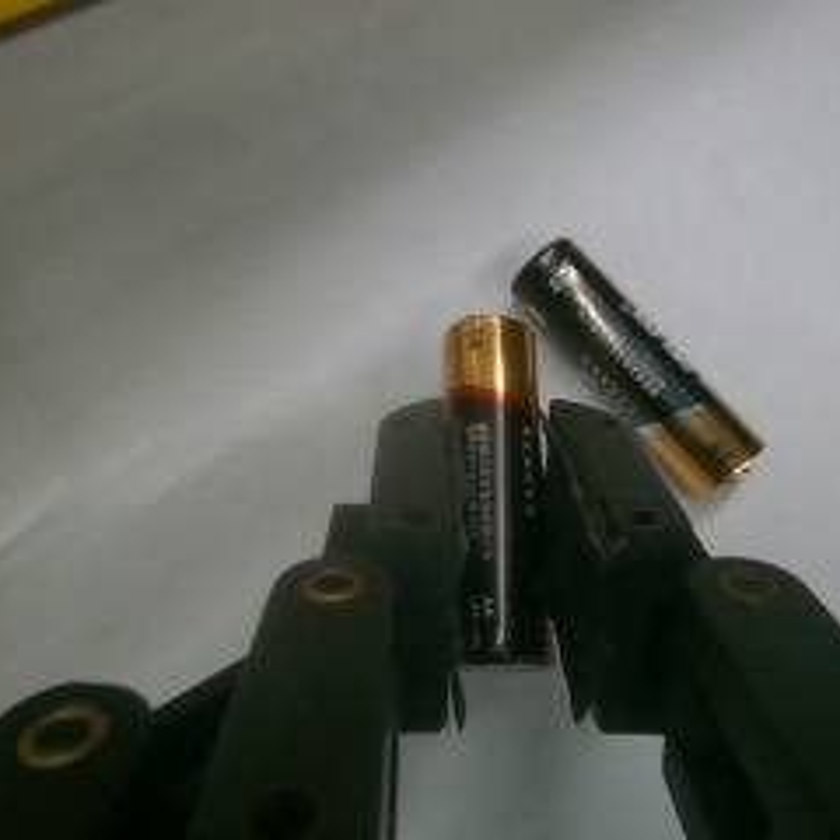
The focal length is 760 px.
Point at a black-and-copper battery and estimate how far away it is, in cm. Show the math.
Pixel: (705, 446)
Opposite edges: (530, 260), (734, 477)
Size in the image = √((734 - 530)² + (477 - 260)²) = 298 px
Actual size ≈ 5.0 cm
Distance from the camera = focal length · actual size / size in the image = 760 · 5.0 / 298 = 12.8 cm
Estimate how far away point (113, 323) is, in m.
0.126
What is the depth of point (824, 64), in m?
0.182
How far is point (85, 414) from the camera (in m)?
0.119
